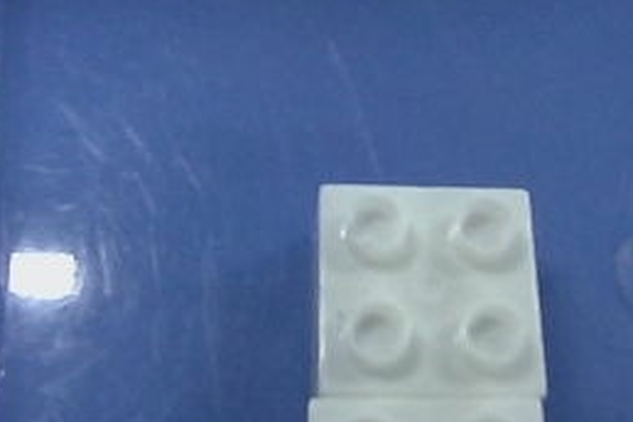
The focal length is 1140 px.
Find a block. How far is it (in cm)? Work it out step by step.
Location: (428, 303)
Edges: (320, 291), (536, 291)
Span in the image = 536 − 320 = 216 px
Actual span ≈ 3.1 cm
Distance from the camera = focal length × actual span ÷ span in the image = 1140 × 3.1 ÷ 216 = 16.4 cm
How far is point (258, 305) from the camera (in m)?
0.184
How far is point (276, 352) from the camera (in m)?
0.180
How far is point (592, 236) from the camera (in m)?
0.193
